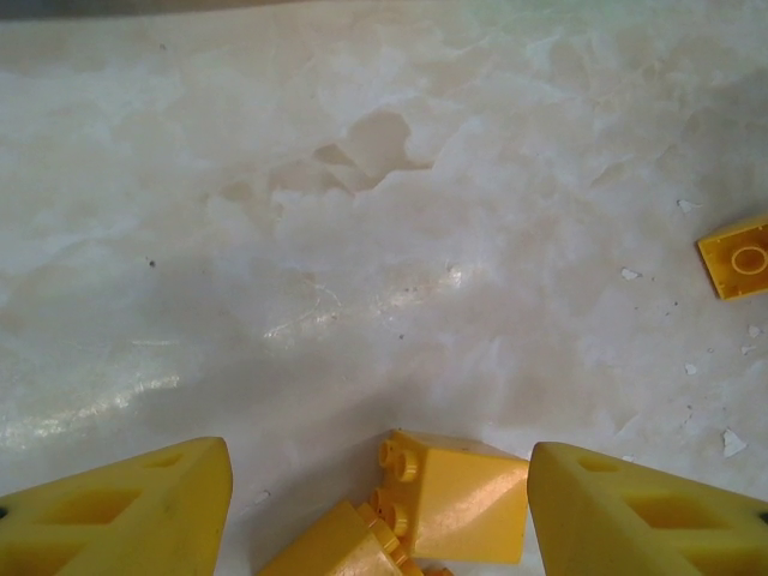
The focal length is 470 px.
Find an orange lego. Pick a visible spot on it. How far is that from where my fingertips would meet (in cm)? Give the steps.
Where the fingertips would meet: at (380, 464), depth ≈ 9.4 cm
Orange lego: at (735, 252), depth ≈ 22.0 cm
Ahead = object depth - fingertip depth = 22.0 - 9.4 = 12.6 cm
Right of the fingertips ≈ 16.8 cm
Down from the fingertips ≈ -5.3 cm
Straight-line distance = √(ahead² + right² + down²) = √(12.6² + 16.8² + (-5.3)²) = 21.7 cm
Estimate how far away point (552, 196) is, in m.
0.203
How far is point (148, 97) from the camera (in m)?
0.155
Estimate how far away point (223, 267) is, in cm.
15.8
